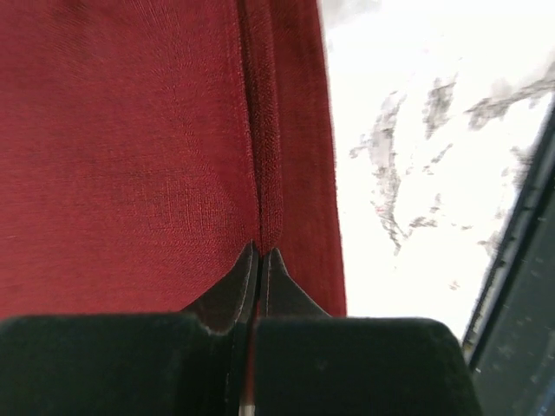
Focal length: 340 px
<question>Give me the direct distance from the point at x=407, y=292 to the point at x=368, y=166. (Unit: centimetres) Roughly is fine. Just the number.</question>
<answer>9</answer>
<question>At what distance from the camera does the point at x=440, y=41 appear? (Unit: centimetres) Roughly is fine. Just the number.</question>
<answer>17</answer>
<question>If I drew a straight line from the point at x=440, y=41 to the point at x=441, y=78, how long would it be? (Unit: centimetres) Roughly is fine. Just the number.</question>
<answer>2</answer>
